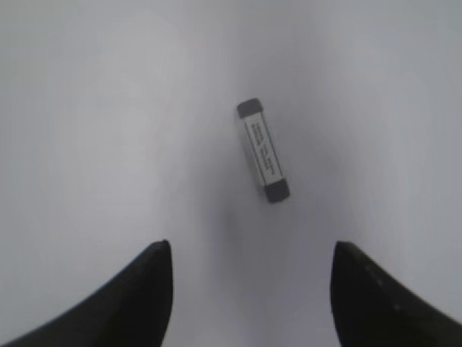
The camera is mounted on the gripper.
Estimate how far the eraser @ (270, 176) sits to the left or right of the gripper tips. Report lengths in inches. 0.6 in to the right.
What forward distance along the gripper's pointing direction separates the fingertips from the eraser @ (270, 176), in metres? About 0.119 m.
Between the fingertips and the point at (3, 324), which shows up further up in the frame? The fingertips.
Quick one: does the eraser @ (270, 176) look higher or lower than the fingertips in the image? Higher.
